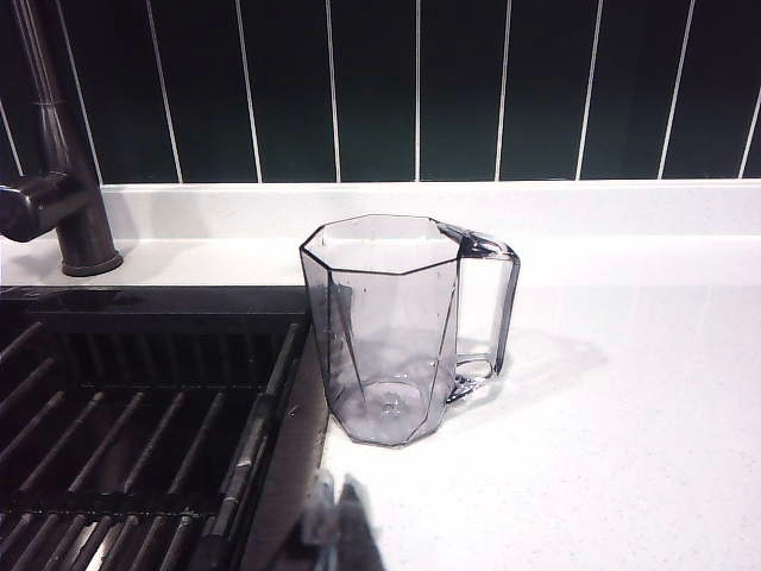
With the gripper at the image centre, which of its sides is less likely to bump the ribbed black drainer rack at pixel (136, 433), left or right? Right
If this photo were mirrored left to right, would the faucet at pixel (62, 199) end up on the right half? Yes
